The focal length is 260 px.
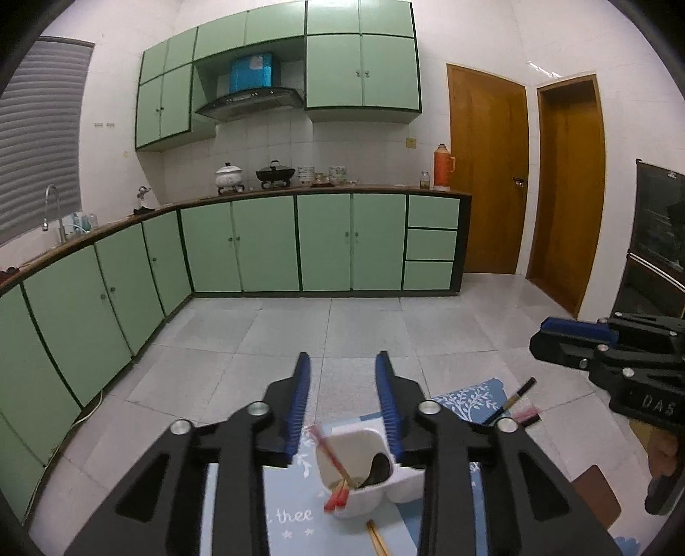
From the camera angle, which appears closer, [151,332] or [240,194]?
[151,332]

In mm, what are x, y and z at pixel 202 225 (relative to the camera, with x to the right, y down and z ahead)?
(-1046, -491, 1711)

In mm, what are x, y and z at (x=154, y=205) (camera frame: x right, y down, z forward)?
(-1793, -813, 1934)

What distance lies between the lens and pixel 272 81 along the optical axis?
151.0 cm

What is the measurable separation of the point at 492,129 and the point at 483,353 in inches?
78.48

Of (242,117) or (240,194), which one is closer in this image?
(240,194)

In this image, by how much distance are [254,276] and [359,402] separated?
1252 mm

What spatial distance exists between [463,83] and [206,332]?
2898 millimetres

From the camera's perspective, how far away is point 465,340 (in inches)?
55.72

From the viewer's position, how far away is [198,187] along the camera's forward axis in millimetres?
2079

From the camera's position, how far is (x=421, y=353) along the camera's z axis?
52.32 inches

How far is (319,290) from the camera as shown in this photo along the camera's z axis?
1.922 m

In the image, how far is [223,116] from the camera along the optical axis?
66.61 inches

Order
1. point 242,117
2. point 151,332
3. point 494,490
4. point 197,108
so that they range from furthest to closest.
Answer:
point 242,117, point 197,108, point 151,332, point 494,490

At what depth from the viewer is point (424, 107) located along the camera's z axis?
69.45 inches

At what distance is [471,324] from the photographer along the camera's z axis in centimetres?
156.9

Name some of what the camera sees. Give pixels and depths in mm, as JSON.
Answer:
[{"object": "white holder", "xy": [368, 492], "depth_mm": 189}, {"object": "pale blue mat", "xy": [296, 508], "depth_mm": 251}]

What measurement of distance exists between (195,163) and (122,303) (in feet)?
5.147
